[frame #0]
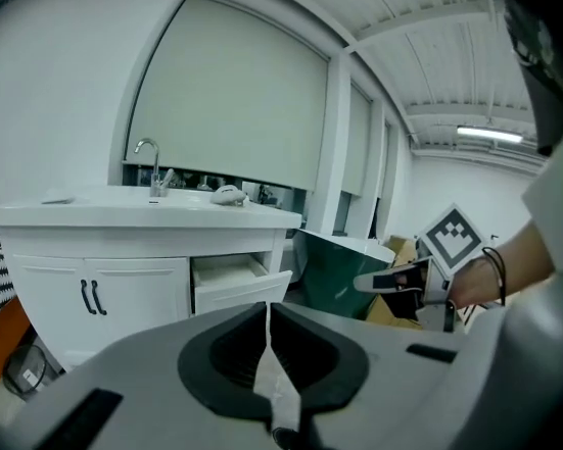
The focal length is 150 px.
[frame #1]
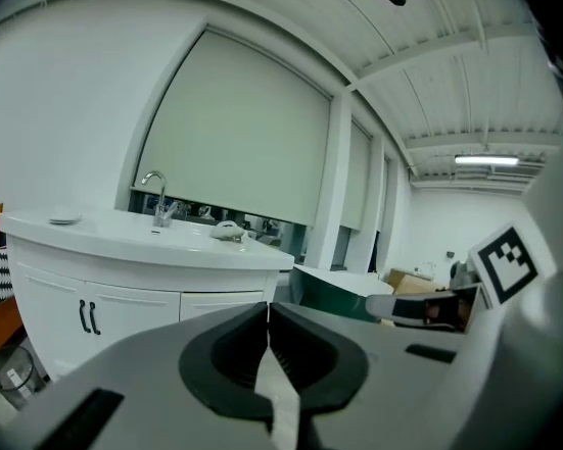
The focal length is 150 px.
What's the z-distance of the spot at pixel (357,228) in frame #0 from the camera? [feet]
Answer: 7.4 feet
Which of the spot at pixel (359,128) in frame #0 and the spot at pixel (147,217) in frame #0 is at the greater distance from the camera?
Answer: the spot at pixel (359,128) in frame #0
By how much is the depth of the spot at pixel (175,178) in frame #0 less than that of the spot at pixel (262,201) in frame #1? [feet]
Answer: 1.2 feet
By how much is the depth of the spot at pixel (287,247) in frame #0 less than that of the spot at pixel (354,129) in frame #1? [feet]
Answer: 2.3 feet
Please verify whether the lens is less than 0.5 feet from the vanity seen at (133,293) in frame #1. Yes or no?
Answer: no
